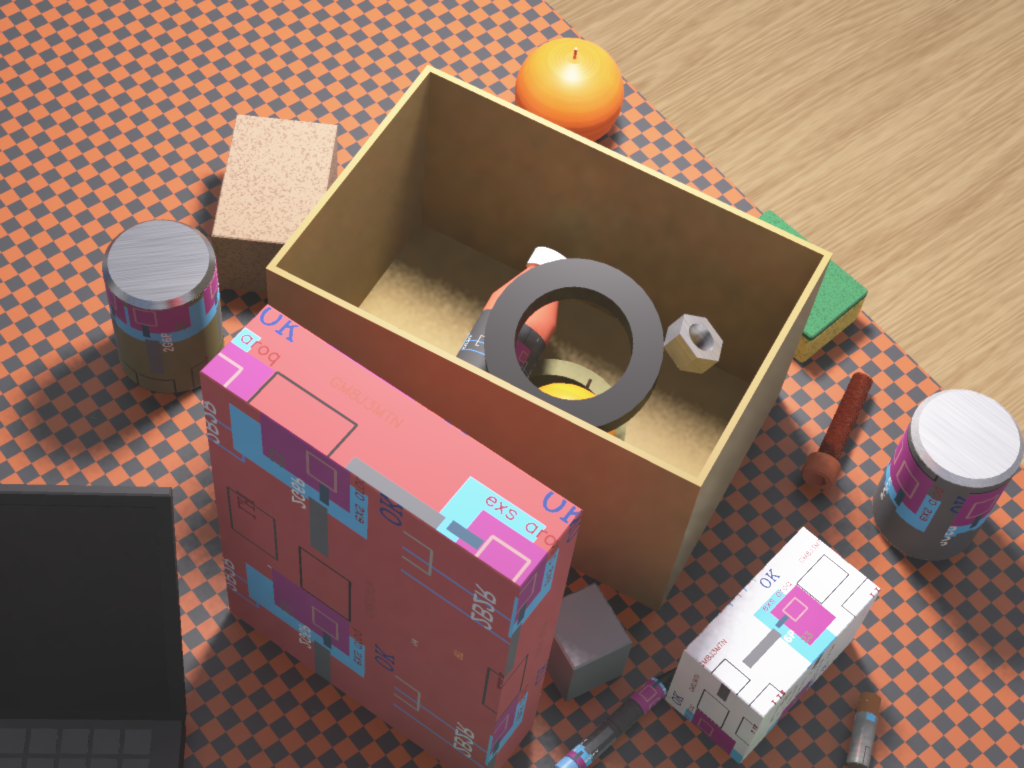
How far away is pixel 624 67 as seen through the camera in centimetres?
248.2

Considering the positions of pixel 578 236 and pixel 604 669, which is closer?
pixel 604 669

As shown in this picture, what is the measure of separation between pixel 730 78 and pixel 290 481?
5.451 feet

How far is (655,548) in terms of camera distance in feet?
3.694

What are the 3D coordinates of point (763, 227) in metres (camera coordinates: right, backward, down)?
(0.162, -1.154, -0.101)

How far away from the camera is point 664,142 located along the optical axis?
1410 millimetres

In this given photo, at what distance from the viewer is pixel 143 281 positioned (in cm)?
116.6

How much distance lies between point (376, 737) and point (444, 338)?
0.306 m

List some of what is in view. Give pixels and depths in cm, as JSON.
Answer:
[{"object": "bolt", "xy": [837, 435], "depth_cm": 125.0}, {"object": "box", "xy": [383, 543], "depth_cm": 93.4}]

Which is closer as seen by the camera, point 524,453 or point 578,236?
point 524,453

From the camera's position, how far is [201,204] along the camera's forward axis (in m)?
1.341

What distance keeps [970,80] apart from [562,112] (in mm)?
1344

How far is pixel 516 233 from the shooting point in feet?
4.242

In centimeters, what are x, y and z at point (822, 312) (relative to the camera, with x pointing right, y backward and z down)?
(22.4, -128.8, -5.2)

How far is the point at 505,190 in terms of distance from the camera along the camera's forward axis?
126.1 cm

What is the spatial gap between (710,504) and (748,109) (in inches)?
54.22

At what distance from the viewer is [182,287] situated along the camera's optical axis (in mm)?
1166
